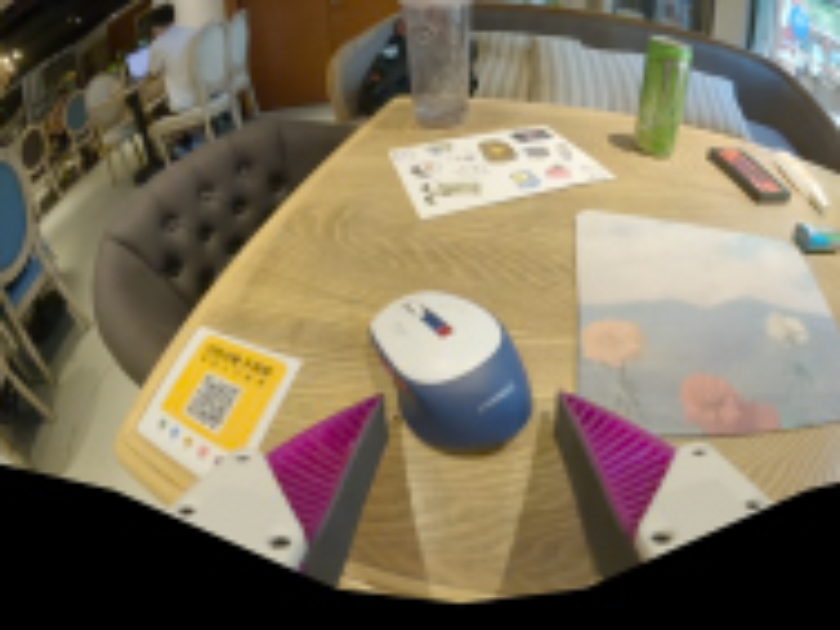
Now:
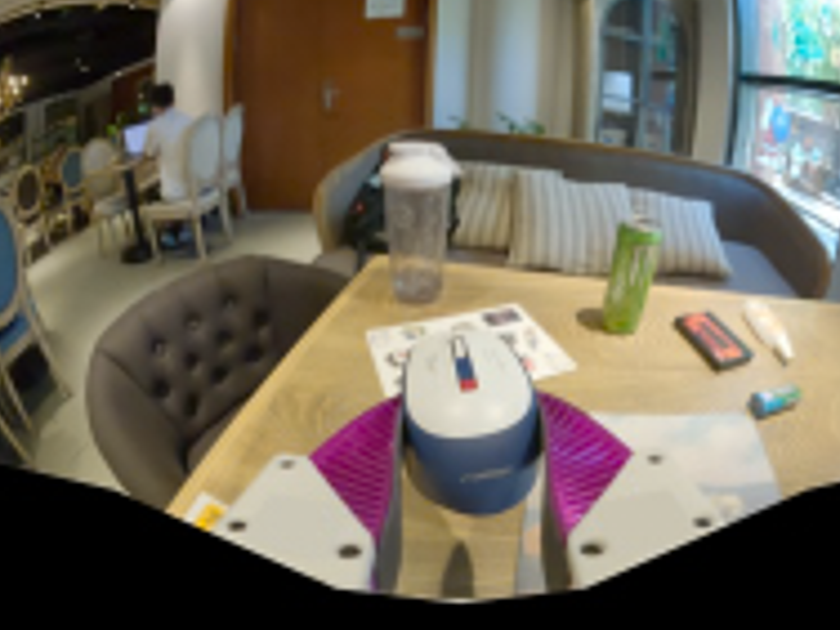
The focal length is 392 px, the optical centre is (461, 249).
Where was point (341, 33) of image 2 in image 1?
out of view
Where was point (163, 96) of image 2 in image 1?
[163, 16]
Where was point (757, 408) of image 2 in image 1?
[802, 241]
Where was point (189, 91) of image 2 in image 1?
[190, 8]
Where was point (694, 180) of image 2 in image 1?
[715, 58]
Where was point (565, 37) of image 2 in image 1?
out of view
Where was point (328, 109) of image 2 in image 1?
[335, 2]
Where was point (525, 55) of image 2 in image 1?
out of view
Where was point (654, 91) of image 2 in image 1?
out of view
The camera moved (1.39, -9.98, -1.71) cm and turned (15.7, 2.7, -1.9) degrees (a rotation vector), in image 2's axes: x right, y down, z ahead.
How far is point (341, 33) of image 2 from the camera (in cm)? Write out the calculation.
In image 1: out of view, so can't triangulate
Depth ≈ 279.8 cm
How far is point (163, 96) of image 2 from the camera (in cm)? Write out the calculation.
In image 1: (163, 16)
Lens distortion: too large to triangulate
Depth ≈ 193.0 cm
